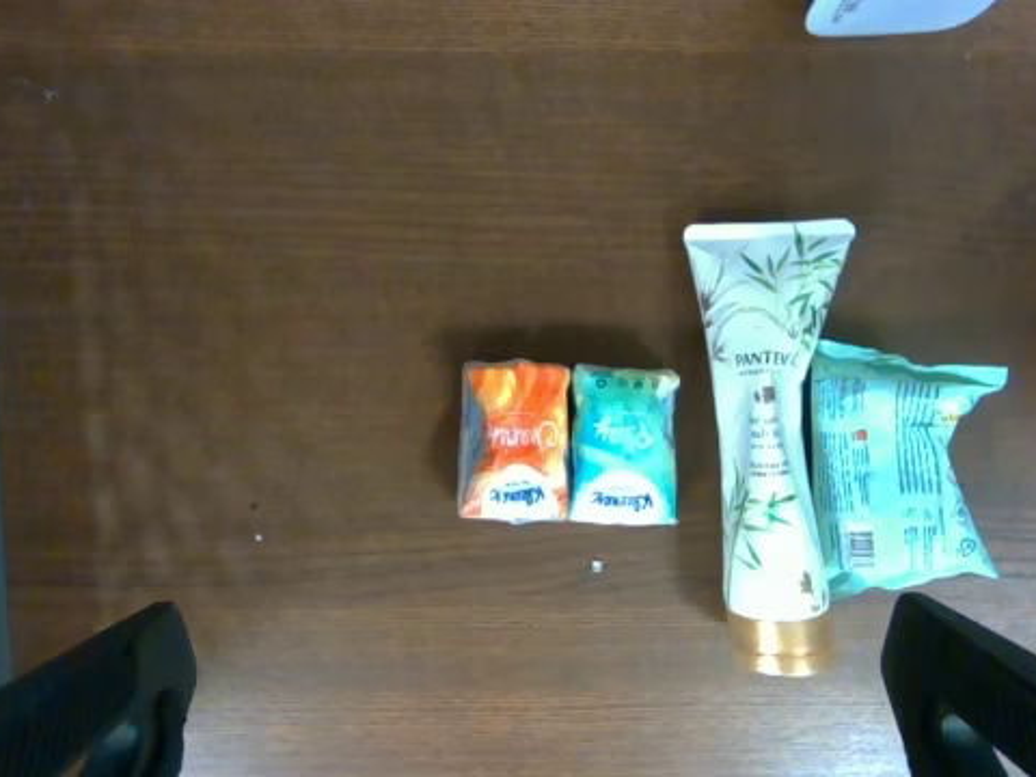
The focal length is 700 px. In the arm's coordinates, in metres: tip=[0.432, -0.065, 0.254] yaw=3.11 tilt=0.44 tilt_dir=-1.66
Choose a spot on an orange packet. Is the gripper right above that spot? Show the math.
Orange packet: at (514, 430)
Spot straight below the gripper: (528, 454)
Offset right in the image ≈ -0.006 m
Offset up in the image ≈ 0.012 m
Image right, in the arm's axes = (cos(yaw), sin(yaw)) = (cos(3.11), sin(3.11)) = (-1.000, 0.032)
Image up, in the arm's axes = (-sin(yaw), cos(yaw)) = (-0.032, -1.000)
Move = offset right × image right + offset up × image up = -0.006 × (-1.000, 0.032) + 0.012 × (-0.032, -1.000) = (0.006, -0.012) m
Target = tip + move = (0.432, -0.065) + (0.006, -0.012) = (0.438, -0.077) m
Length of the move = √(0.006² + (-0.012)²) = 0.013 m
Lined up (within 0.02 m)? 0.013 < 0.02, so yes
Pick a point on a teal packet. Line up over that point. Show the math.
Teal packet: at (624, 398)
Spot straight below the gripper: (528, 454)
Offset right in the image ≈ 0.044 m
Offset up in the image ≈ 0.027 m
Image right, in the arm's axes = (cos(yaw), sin(yaw)) = (cos(3.11), sin(3.11)) = (-1.000, 0.032)
Image up, in the arm's axes = (-sin(yaw), cos(yaw)) = (-0.032, -1.000)
Move = offset right × image right + offset up × image up = 0.044 × (-1.000, 0.032) + 0.027 × (-0.032, -1.000) = (-0.045, -0.026) m
Target = tip + move = (0.432, -0.065) + (-0.045, -0.026) = (0.387, -0.091) m
Length of the move = √((-0.045)² + (-0.026)²) = 0.052 m
Lined up already (within 0.02 m)? 0.052 ≥ 0.02, so no
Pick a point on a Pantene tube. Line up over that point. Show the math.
Pantene tube: at (765, 266)
Spot straight below the gripper: (528, 454)
Offset right in the image ≈ 0.107 m
Offset up in the image ≈ 0.088 m
Image right, in the arm's axes = (cos(yaw), sin(yaw)) = (cos(3.11), sin(3.11)) = (-1.000, 0.032)
Image up, in the arm's axes = (-sin(yaw), cos(yaw)) = (-0.032, -1.000)
Move = offset right × image right + offset up × image up = 0.107 × (-1.000, 0.032) + 0.088 × (-0.032, -1.000) = (-0.110, -0.085) m
Target = tip + move = (0.432, -0.065) + (-0.110, -0.085) = (0.322, -0.150) m
Length of the move = √((-0.110)² + (-0.085)²) = 0.139 m
Lined up already (within 0.02 m)? 0.139 ≥ 0.02, so no
